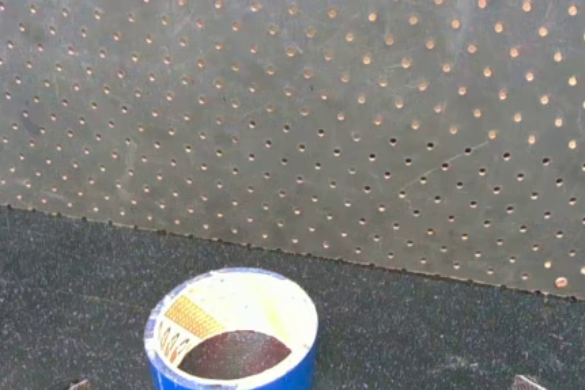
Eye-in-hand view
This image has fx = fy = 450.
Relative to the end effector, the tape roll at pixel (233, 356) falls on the left.
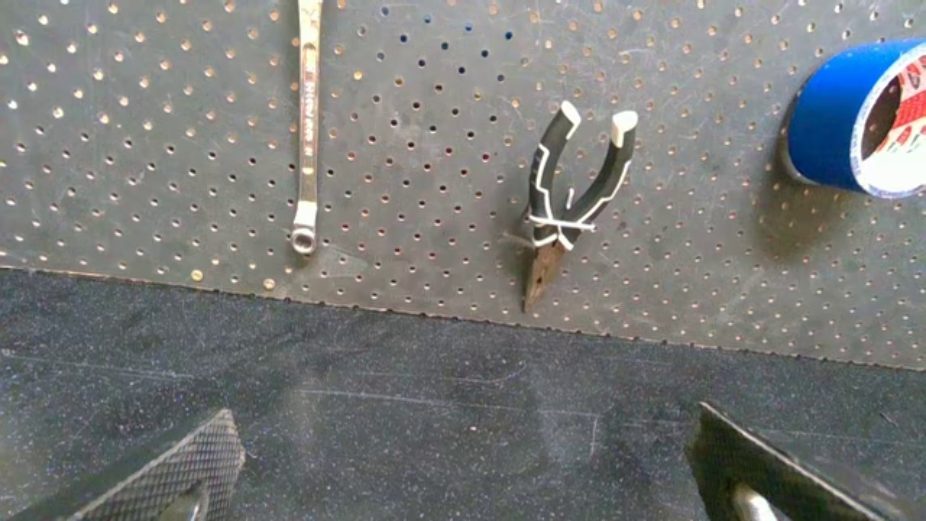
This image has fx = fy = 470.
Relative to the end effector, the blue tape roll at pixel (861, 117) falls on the right.
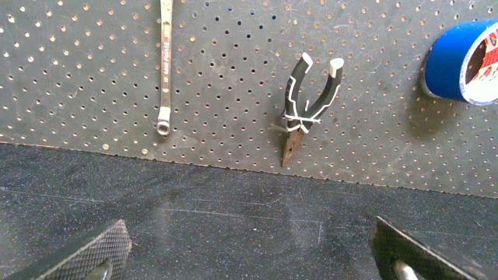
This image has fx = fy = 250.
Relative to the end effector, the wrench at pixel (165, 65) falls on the left.
